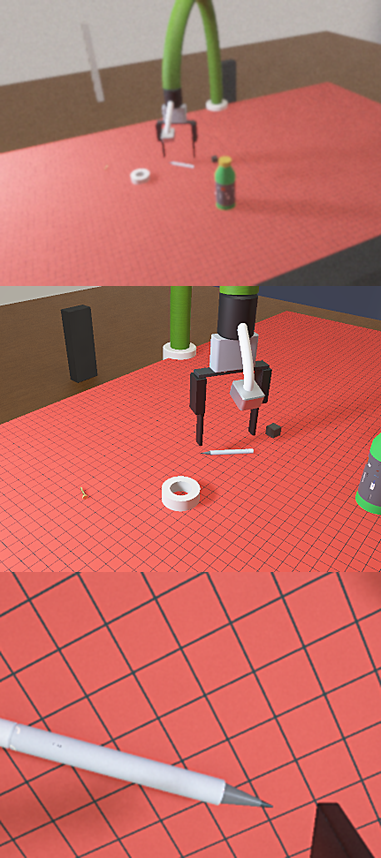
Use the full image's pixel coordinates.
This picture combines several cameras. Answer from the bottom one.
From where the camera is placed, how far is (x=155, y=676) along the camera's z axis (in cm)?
13.9

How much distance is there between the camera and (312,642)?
0.448 feet

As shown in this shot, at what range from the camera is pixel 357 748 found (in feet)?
0.484

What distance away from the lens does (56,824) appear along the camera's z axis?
154 millimetres

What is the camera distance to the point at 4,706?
0.462 feet
